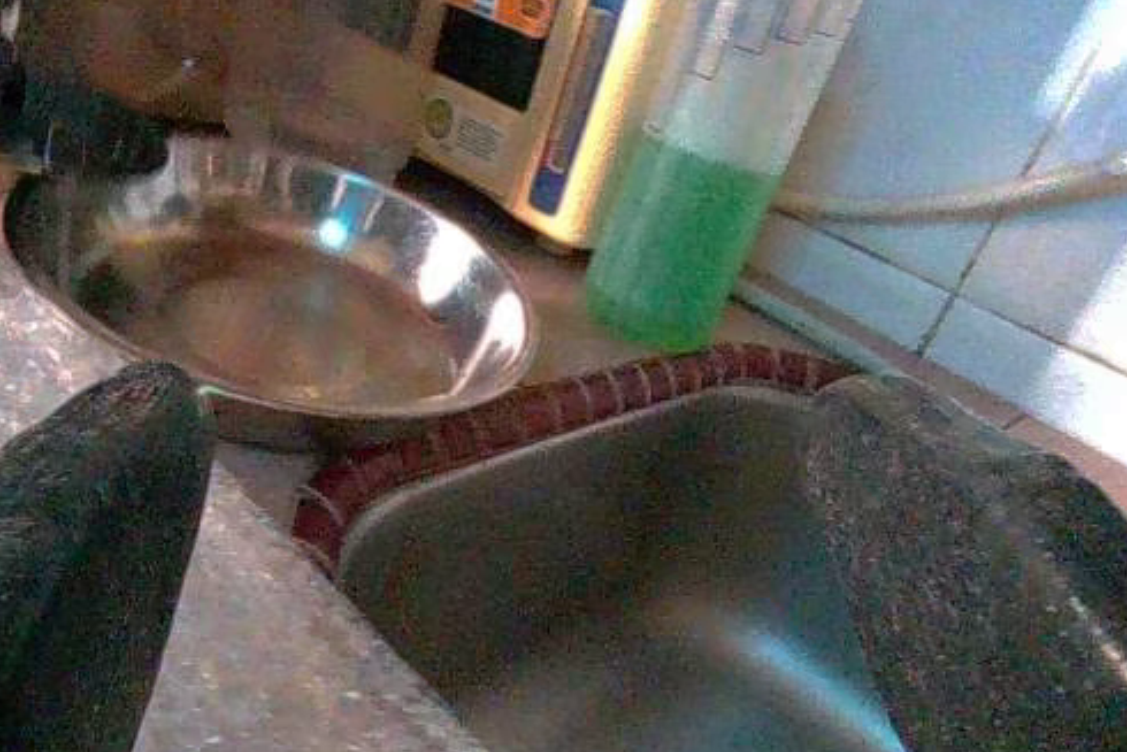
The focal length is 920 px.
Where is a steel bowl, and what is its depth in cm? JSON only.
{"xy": [339, 318], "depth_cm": 32.6}
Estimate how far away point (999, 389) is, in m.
0.452
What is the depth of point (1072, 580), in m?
0.064
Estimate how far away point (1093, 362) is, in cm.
42.4
